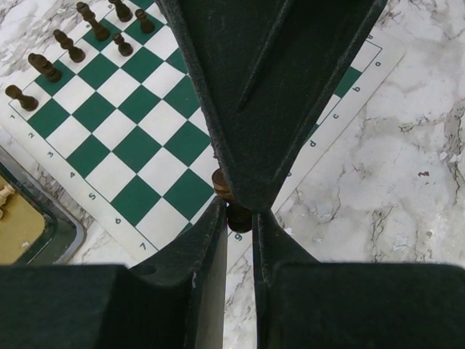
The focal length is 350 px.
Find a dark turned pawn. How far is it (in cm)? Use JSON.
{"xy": [76, 54], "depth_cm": 39.5}
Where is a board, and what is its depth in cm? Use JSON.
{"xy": [114, 131], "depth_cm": 36.1}
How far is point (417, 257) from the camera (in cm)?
28.7
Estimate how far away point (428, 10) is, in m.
0.38
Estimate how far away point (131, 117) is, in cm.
36.5
